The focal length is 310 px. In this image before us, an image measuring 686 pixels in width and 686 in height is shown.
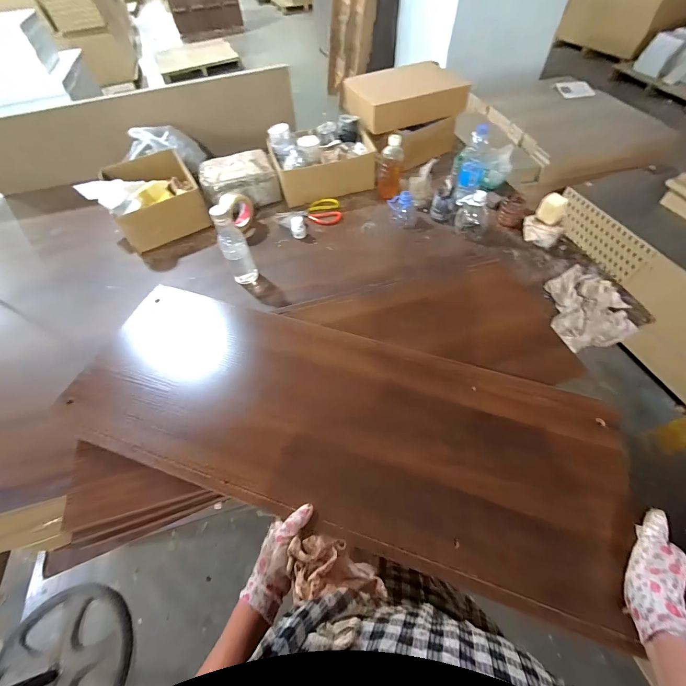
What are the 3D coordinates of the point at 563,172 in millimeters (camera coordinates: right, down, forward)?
(1323, -1025, 1868)

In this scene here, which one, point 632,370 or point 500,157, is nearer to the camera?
point 500,157

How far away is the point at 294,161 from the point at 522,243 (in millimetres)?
704

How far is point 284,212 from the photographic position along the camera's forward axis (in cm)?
105.9

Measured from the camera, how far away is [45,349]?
0.828 m

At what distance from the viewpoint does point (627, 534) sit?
0.434 m

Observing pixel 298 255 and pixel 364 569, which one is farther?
pixel 298 255

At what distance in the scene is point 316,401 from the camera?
57.1cm

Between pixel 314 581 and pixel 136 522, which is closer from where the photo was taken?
pixel 314 581

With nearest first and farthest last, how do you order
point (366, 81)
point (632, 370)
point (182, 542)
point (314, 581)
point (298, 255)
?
1. point (314, 581)
2. point (298, 255)
3. point (366, 81)
4. point (182, 542)
5. point (632, 370)

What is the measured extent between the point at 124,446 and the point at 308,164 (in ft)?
2.919

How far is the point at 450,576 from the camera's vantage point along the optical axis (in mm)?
424

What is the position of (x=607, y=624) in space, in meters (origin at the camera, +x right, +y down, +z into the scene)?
(0.334, 0.355, 0.393)

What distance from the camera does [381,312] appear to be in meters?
0.681

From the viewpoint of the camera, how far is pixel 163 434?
1.769 ft

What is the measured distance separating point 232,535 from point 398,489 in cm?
100.9

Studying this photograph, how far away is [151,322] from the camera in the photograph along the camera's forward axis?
656mm

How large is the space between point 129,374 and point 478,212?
3.140 ft

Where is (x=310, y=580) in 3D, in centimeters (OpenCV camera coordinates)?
(-4.1, 29.9, 39.3)

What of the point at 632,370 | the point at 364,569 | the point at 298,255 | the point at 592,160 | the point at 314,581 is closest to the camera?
the point at 314,581

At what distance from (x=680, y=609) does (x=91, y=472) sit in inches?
32.70

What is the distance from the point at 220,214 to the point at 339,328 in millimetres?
372

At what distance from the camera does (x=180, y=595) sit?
1.099 meters
